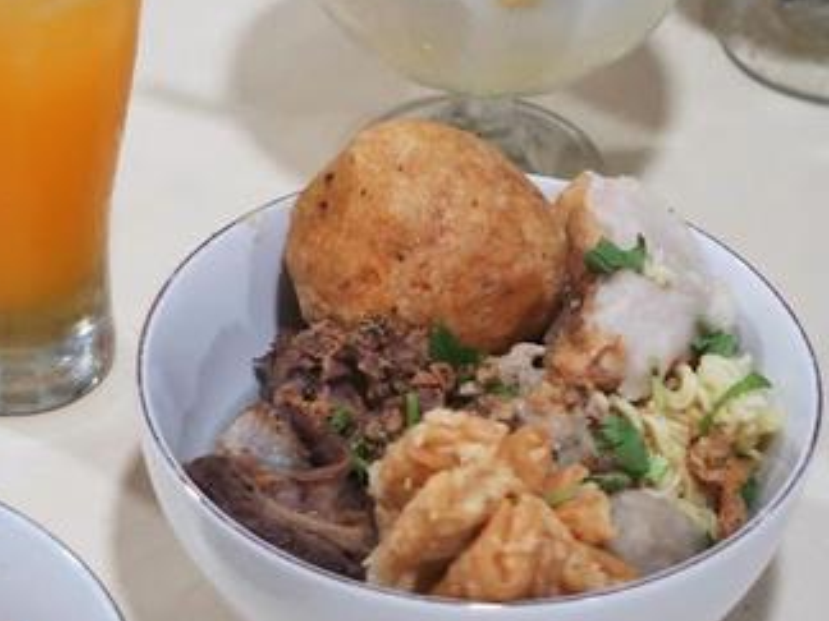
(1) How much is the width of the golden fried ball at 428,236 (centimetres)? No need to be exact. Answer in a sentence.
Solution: The golden fried ball at 428,236 is approximately 6 centimetres in width.
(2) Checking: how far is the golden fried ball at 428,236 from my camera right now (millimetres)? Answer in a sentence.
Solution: Measured from the camera, the golden fried ball at 428,236 is 737 millimetres away.
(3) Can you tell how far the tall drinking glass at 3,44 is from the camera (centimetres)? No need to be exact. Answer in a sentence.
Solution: From the lens, the tall drinking glass at 3,44 is about 74 centimetres away.
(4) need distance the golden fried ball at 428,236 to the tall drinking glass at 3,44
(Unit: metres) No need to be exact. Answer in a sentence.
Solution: The direct distance between the golden fried ball at 428,236 and the tall drinking glass at 3,44 works out to 0.11 metres.
